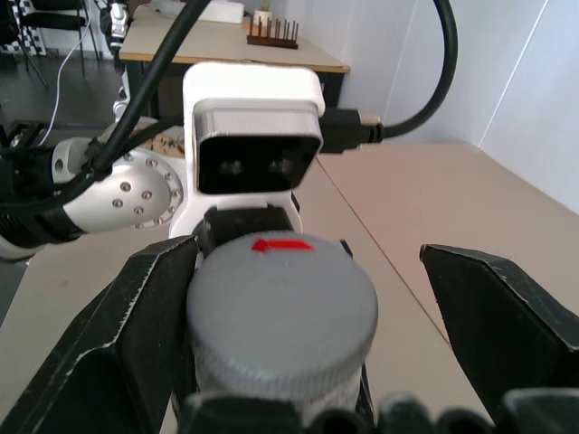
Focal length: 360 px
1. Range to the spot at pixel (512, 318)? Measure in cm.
Approximately 6.6 cm.
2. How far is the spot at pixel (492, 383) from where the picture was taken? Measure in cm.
Maybe 7.2 cm.
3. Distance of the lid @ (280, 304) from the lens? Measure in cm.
I'd say 8.2 cm.
